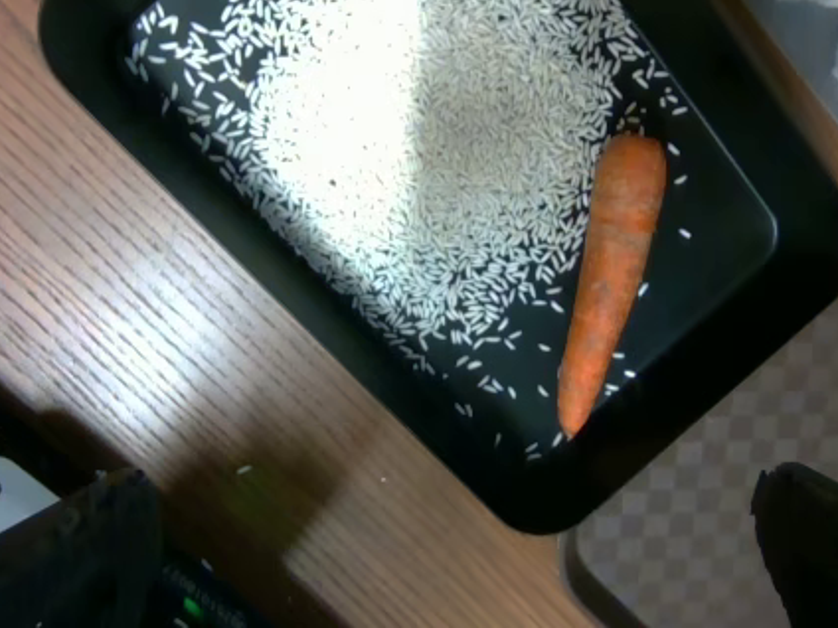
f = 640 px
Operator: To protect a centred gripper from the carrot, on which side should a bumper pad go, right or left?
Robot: right
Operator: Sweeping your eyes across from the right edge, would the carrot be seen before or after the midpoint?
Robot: before
